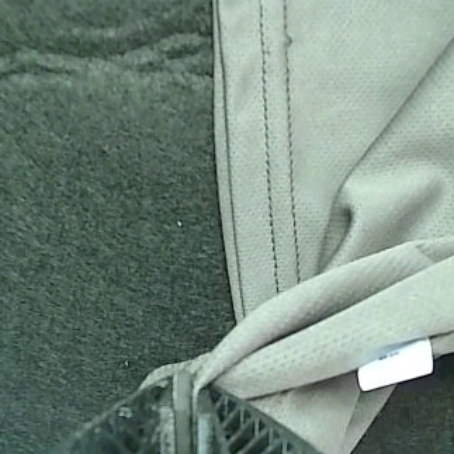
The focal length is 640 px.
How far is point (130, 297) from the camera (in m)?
0.19
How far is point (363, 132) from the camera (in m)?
0.17
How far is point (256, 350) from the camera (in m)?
0.15
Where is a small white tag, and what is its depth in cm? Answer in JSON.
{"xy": [406, 363], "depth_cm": 15.2}
